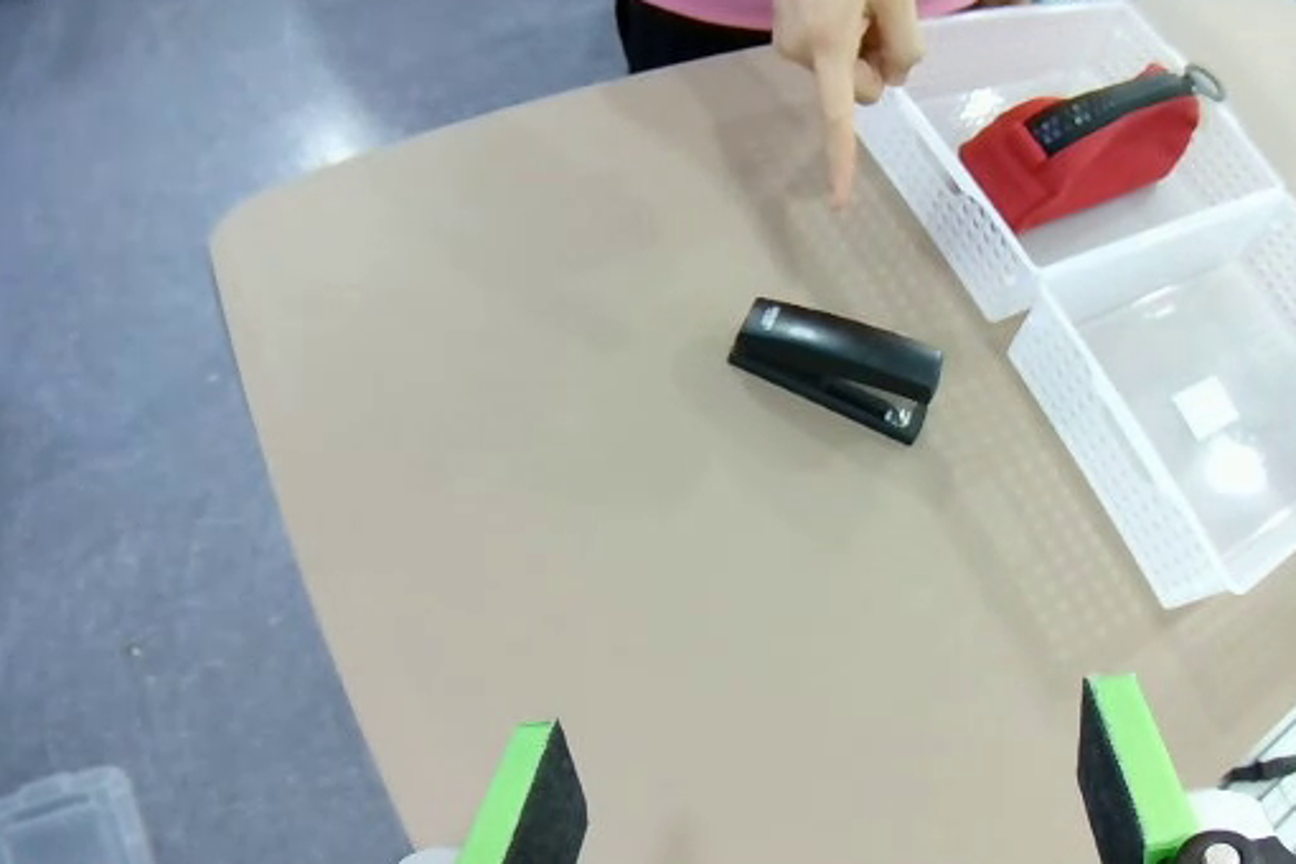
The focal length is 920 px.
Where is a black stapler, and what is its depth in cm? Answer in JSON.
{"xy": [837, 369], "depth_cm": 50.0}
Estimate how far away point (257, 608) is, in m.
1.30
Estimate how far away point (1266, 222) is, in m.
0.62
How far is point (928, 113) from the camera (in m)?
0.65
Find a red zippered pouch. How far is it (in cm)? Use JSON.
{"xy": [1081, 146], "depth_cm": 53.8}
